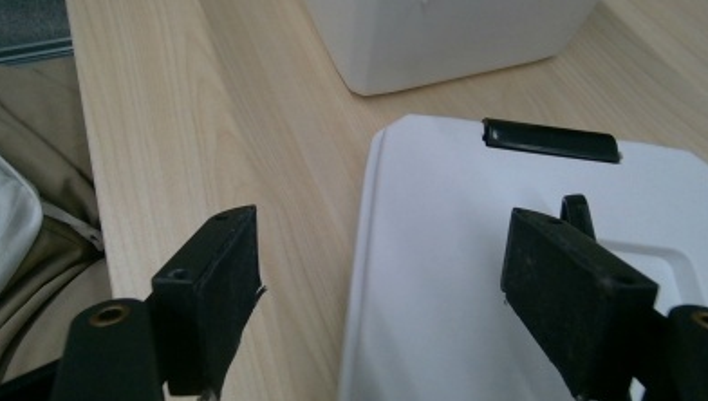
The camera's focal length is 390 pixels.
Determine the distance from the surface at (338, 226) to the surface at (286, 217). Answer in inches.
around 1.1 inches

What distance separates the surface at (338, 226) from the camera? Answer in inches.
around 7.8 inches

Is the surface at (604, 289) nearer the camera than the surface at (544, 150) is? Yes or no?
yes

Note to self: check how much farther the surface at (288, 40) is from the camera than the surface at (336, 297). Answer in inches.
around 3.1 inches

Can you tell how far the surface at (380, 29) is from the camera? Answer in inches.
around 7.5 inches

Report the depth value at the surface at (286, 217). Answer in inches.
around 7.8 inches

